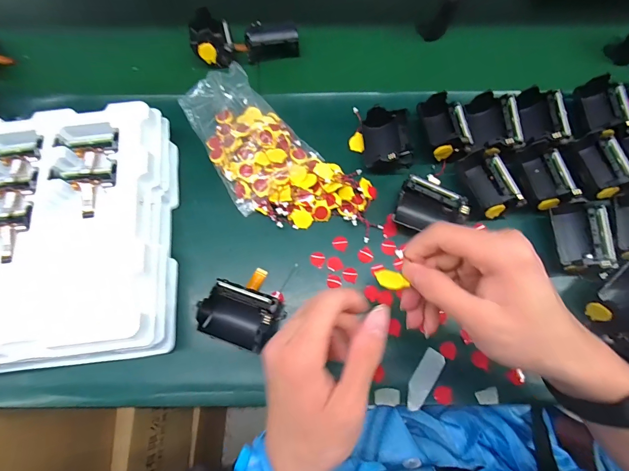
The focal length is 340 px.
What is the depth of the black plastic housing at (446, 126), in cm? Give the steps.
Endpoints: (431, 95), (455, 156)
Actual size ≈ 7.7 cm
Apparent size = √((455 − 431)² + (156 − 95)²) = 66 px
Depth = focal length × actual size / apparent size = 340 × 7.7 / 66 = 39.7 cm
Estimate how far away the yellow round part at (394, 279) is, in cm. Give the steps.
Endpoints: (374, 276), (410, 285)
Actual size ≈ 2.7 cm
Apparent size = √((410 − 374)² + (285 − 276)²) = 37 px
Depth = focal length × actual size / apparent size = 340 × 2.7 / 37 = 24.8 cm
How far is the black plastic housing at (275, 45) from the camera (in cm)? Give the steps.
Endpoints: (245, 43), (299, 43)
Actual size ≈ 7.1 cm
Apparent size = 299 − 245 = 54 px
Depth = focal length × actual size / apparent size = 340 × 7.1 / 54 = 44.7 cm
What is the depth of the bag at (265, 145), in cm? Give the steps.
Endpoints: (197, 83), (356, 225)
Actual size ≈ 24.2 cm
Apparent size = √((356 − 197)² + (225 − 83)²) = 213 px
Depth = focal length × actual size / apparent size = 340 × 24.2 / 213 = 38.6 cm
